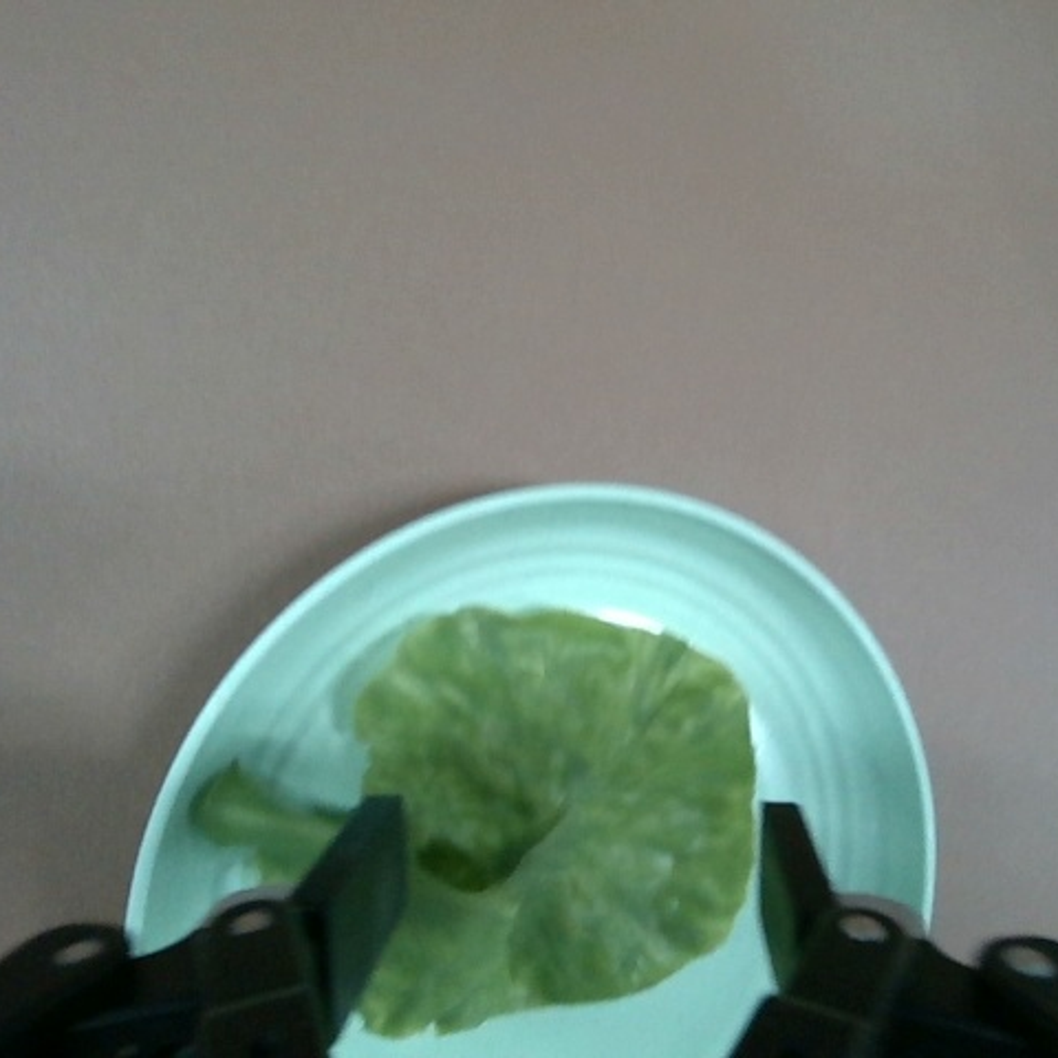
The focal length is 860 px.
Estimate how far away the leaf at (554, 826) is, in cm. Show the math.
Actual size ≈ 8.6 cm
Edges: (544, 610), (564, 1004)
Size in pixels = √((564 − 544)² + (1004 − 610)²) = 395 px
Depth = focal length × actual size / size in pixels = 860 × 8.6 / 395 = 18.7 cm
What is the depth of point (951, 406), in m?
0.28
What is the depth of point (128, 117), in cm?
19.6
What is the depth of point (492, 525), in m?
0.20
